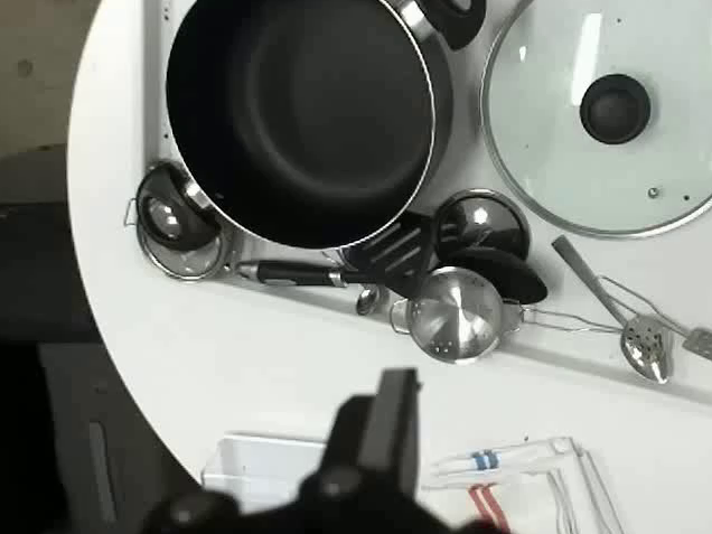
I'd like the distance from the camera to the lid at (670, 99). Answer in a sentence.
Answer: The lid at (670, 99) is at a depth of 69.4 cm.
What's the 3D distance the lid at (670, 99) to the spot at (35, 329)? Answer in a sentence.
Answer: The segment joining the lid at (670, 99) and the spot at (35, 329) has a length of 107.2 cm.
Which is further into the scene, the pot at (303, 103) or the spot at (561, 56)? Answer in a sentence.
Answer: Checking the pot at (303, 103) against the spot at (561, 56), the farther from the camera turns out to be the pot at (303, 103).
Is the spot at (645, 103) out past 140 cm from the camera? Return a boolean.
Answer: false
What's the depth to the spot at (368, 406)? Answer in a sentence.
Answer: The spot at (368, 406) has a depth from the camera of 14.2 cm.
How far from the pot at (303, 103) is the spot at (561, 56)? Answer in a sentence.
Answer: The distance from the spot at (561, 56) to the pot at (303, 103) is 25.7 cm.
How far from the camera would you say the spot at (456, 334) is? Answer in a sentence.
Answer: By my estimate, the spot at (456, 334) is 78.6 cm from the camera.
